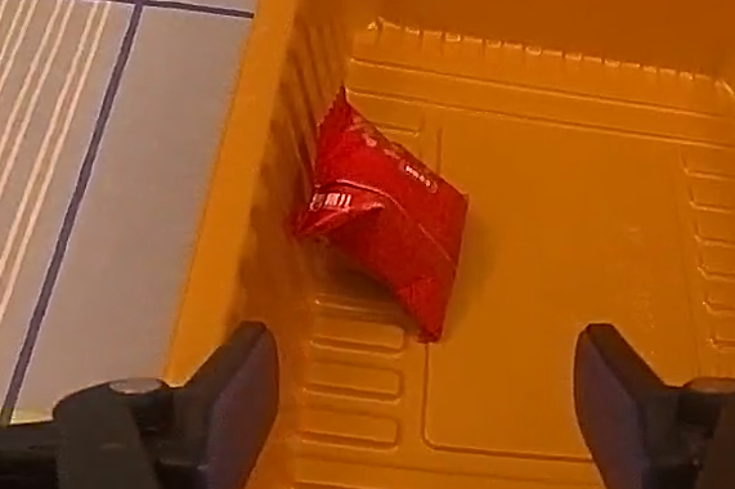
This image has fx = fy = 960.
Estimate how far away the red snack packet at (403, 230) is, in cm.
28.2
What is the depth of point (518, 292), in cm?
30.2
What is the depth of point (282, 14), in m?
0.28
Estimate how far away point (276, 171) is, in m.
0.25
